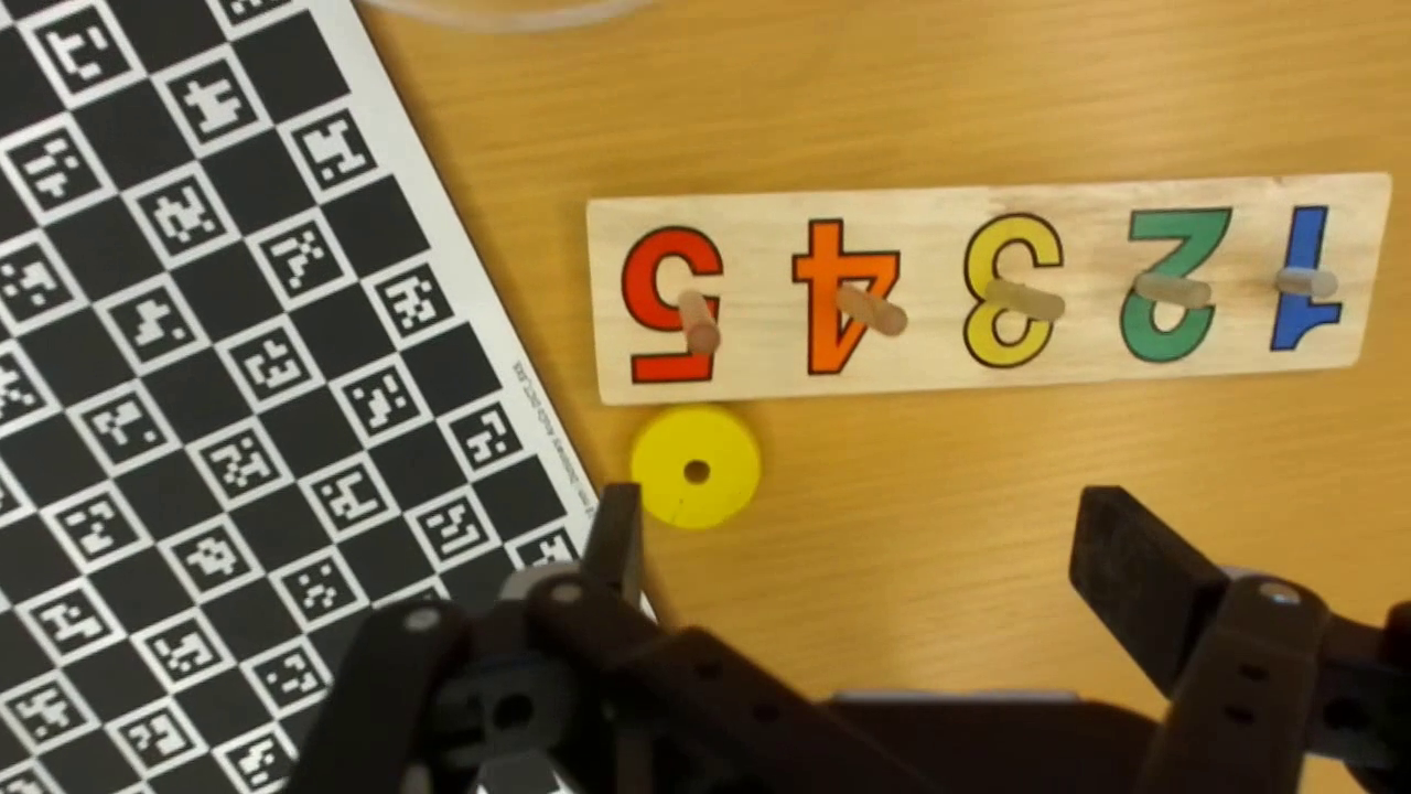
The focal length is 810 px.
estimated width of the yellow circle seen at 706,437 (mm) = 37
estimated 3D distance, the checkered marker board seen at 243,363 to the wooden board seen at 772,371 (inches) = 5.4
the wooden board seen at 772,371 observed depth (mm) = 217
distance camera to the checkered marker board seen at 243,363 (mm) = 207
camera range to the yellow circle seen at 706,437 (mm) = 223
